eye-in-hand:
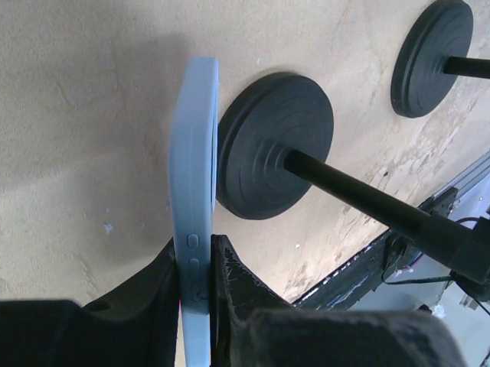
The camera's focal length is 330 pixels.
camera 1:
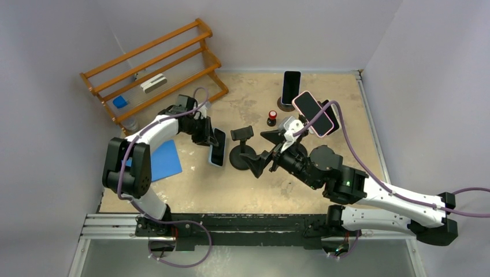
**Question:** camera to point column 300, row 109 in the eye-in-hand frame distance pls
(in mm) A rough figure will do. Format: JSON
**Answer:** {"result_mm": 227}

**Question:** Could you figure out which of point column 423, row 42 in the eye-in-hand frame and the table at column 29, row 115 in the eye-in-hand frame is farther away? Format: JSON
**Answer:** {"result": "point column 423, row 42 in the eye-in-hand frame"}

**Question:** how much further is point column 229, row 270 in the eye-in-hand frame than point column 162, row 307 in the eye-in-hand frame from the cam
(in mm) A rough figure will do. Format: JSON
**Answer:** {"result_mm": 23}

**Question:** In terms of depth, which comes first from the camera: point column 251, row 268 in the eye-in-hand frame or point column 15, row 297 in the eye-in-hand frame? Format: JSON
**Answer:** {"result": "point column 15, row 297 in the eye-in-hand frame"}

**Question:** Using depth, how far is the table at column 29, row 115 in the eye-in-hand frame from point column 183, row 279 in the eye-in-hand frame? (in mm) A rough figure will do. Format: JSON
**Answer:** {"result_mm": 103}

